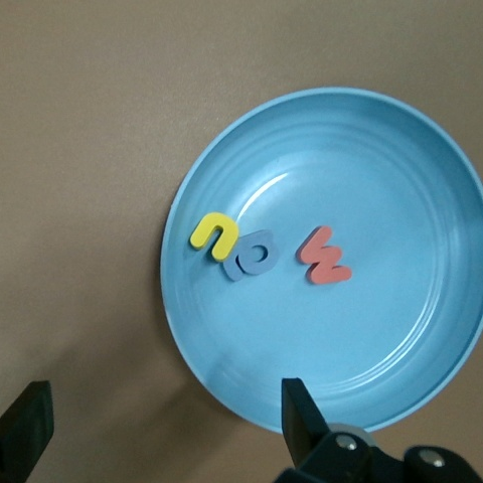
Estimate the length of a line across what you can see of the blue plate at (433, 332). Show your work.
Physical size ~ 19.0 cm
Edges: (327, 89), (330, 421)
Size in the image = sqrt((330 - 327)**2 + (421 - 89)**2) = 332 px
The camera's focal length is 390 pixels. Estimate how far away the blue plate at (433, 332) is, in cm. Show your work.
Depth = focal length * physical size / size in the image = 390 * 19.0 / 332 = 22.3 cm
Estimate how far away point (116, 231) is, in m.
0.225
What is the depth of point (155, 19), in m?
0.220
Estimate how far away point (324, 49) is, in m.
0.233
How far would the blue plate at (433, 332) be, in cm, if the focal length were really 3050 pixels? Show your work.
Depth = focal length * physical size / size in the image = 3050 * 19.0 / 332 = 174.5 cm
